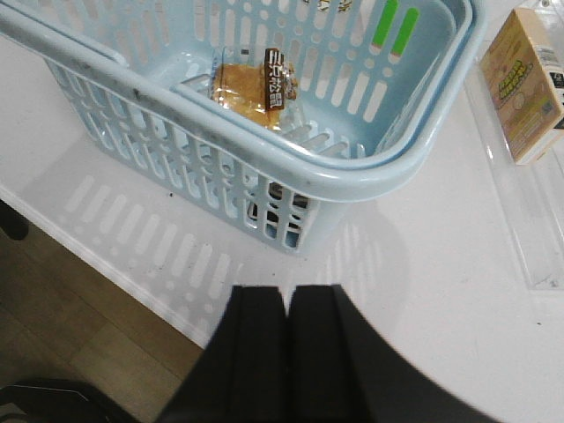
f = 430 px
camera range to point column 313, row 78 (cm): 44.7
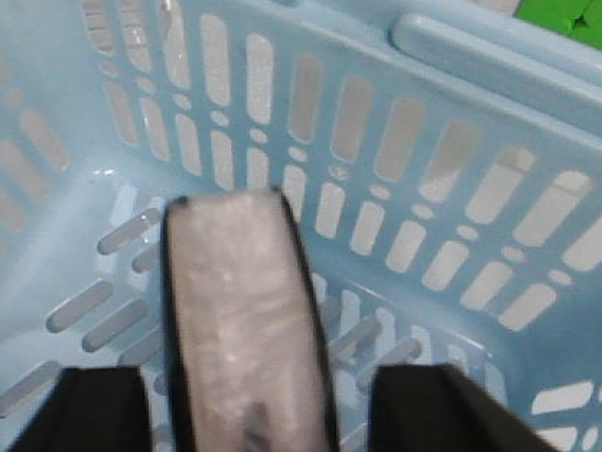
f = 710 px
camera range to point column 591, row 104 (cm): 21.2
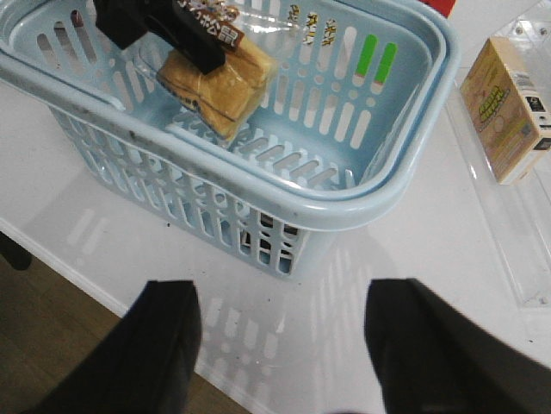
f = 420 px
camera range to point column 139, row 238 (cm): 41.4
